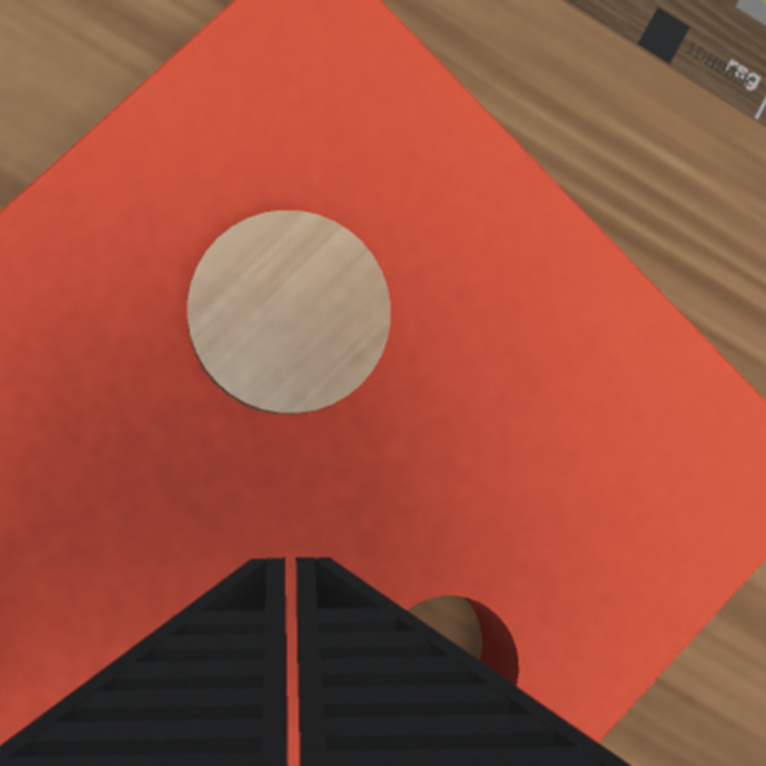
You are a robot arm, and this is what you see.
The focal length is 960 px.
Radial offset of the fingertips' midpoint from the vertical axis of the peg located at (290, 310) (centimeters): 4.1
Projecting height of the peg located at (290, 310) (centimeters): 0.9
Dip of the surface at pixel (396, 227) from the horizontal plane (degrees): 0
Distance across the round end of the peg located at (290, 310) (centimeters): 3.7
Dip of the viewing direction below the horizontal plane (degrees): 78
